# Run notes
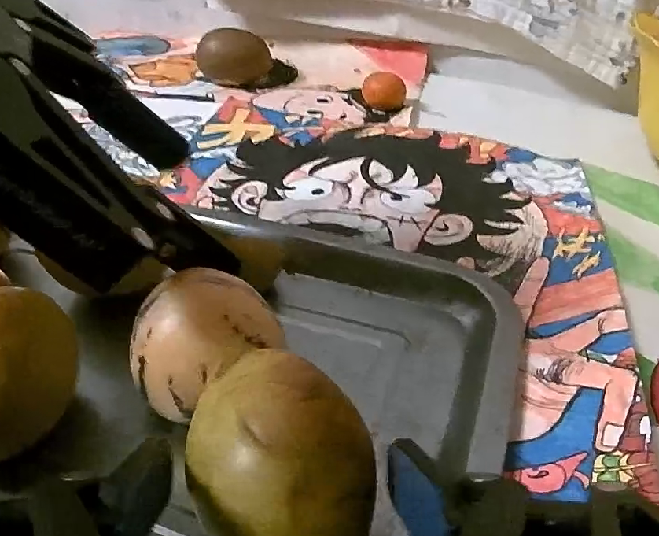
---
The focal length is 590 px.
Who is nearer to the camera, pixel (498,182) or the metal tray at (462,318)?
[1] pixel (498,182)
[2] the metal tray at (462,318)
2
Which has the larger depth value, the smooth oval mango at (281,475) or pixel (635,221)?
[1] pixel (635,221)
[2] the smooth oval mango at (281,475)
1
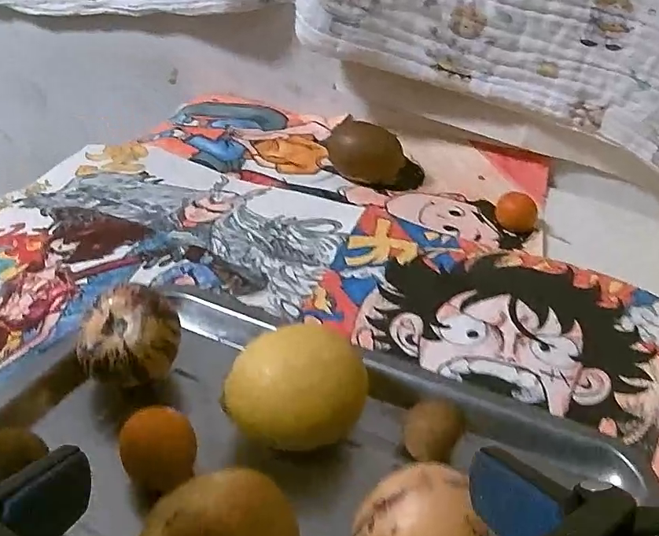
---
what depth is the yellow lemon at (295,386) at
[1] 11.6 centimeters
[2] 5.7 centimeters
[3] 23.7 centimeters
3
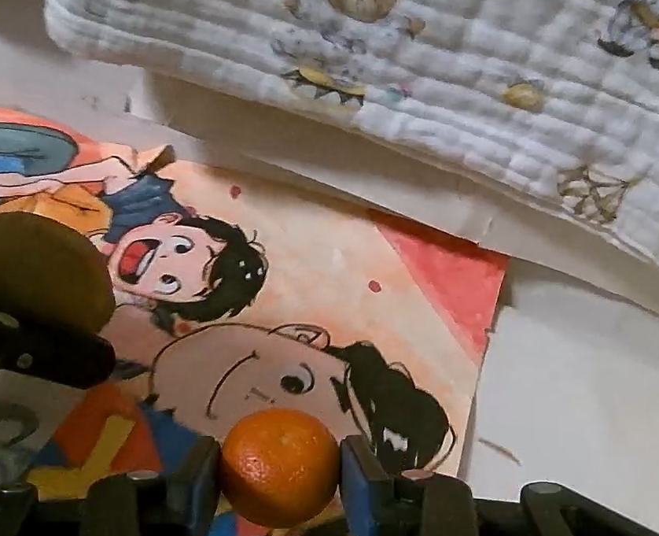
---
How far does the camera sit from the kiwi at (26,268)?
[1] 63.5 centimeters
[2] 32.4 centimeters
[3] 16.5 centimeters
3
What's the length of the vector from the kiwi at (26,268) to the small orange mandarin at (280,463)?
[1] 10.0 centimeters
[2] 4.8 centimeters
1
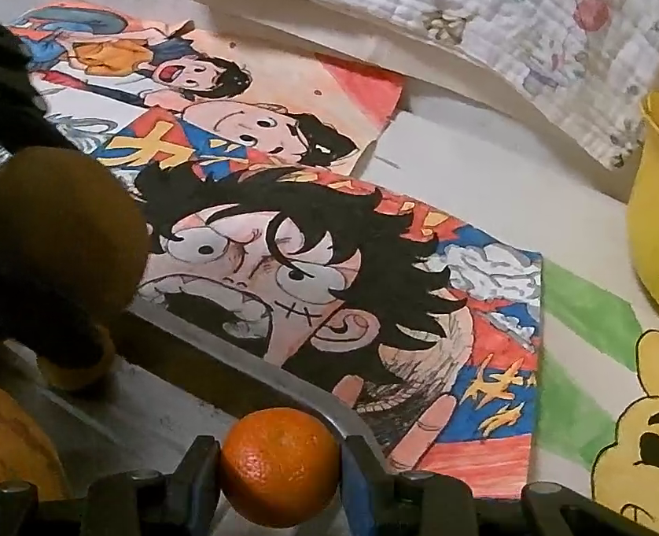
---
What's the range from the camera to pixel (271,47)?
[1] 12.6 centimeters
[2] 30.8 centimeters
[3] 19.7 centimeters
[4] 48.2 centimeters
4
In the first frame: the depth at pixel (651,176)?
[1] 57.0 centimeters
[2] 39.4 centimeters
2
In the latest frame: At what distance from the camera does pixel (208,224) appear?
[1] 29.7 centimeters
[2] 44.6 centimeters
1
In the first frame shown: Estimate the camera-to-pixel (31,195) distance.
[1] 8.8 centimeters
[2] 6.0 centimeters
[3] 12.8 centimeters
3
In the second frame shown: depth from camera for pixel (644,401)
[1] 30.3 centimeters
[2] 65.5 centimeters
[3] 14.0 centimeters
1
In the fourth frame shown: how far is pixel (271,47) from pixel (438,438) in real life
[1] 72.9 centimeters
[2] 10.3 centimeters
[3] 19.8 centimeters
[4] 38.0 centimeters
4
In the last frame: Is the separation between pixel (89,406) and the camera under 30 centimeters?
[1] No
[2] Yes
2
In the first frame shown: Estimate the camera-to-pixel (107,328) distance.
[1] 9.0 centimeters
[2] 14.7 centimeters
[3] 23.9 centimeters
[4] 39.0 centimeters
3
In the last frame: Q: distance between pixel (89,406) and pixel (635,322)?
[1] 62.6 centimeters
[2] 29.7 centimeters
2
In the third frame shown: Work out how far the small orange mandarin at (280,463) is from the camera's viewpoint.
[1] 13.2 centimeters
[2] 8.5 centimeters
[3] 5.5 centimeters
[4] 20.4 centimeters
1
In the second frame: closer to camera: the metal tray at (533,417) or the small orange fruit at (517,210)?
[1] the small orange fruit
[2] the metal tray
2
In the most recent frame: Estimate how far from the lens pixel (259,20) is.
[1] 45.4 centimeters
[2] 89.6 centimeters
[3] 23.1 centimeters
1
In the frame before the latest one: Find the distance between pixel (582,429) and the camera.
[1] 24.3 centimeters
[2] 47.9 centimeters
1
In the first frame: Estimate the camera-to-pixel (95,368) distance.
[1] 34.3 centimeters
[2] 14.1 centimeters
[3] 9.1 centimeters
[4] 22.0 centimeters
4
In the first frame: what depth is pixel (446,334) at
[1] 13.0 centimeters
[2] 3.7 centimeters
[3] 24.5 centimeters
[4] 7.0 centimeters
3
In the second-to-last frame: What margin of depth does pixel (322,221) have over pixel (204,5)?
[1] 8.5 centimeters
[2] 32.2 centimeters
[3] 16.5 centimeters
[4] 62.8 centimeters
1
